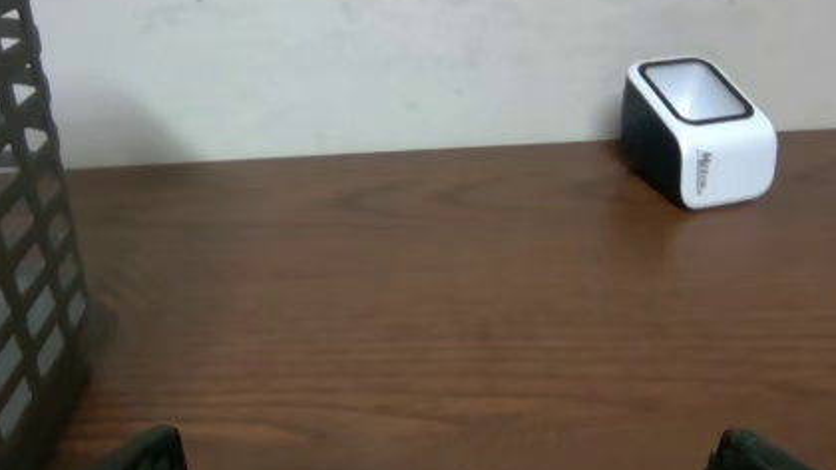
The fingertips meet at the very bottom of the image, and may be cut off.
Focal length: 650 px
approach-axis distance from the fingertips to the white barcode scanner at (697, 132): 39.7 cm
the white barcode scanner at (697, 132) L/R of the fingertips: Right
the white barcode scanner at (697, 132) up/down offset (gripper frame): Down by 7.2 cm
